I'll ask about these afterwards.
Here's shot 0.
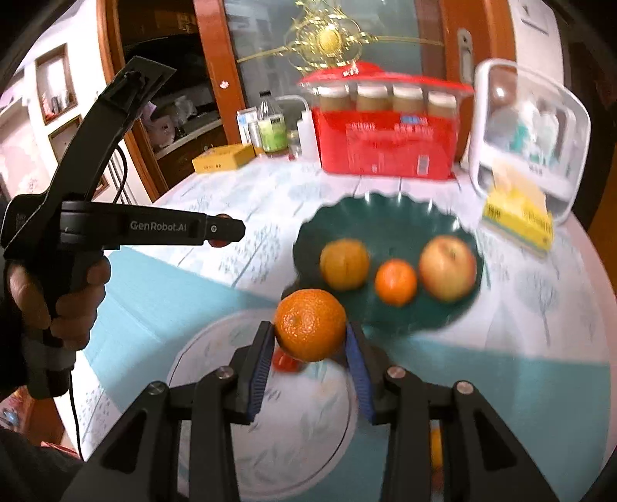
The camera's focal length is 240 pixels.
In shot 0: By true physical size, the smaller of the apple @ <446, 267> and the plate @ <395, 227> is the apple.
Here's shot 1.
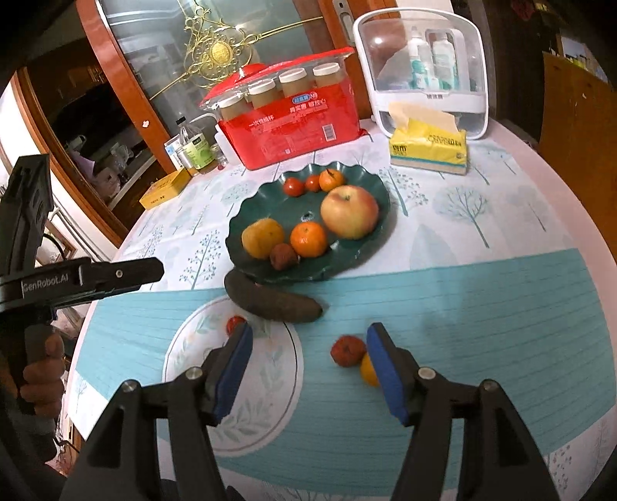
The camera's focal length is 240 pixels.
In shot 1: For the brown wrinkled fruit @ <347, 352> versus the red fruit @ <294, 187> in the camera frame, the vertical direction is down.
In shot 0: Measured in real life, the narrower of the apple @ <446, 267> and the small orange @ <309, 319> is the small orange.
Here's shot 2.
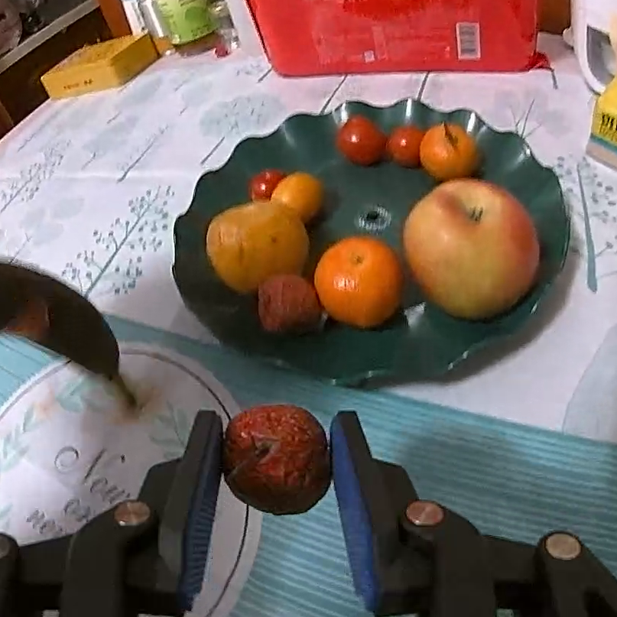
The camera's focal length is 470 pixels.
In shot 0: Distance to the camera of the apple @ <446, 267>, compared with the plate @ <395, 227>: closer.
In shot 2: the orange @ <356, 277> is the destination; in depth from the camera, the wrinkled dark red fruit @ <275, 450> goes farther
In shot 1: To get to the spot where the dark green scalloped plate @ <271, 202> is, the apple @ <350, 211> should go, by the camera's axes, 4 inches to the left, 2 inches up and 6 inches forward.
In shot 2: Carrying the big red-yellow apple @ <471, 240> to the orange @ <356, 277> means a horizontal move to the left in the frame.
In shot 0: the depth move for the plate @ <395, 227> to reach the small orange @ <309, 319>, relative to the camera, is closer
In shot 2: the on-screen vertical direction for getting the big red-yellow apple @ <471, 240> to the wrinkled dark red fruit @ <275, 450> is down
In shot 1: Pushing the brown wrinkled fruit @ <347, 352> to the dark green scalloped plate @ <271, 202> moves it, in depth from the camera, farther
